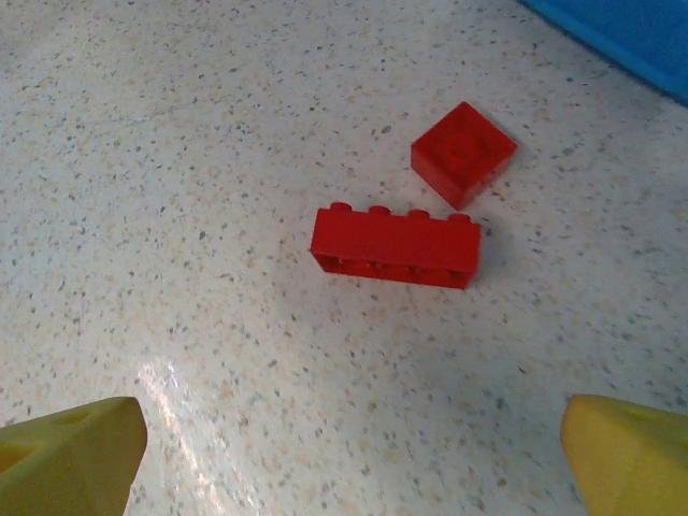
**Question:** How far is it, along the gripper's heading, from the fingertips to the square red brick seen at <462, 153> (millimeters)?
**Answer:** ~111 millimeters

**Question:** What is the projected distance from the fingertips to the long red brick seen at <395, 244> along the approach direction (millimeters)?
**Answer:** ~78 millimeters

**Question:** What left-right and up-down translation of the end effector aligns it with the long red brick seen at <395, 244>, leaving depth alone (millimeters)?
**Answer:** right: 17 millimeters; up: 8 millimeters

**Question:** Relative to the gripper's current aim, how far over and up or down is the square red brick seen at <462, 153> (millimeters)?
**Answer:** right: 47 millimeters; up: 35 millimeters

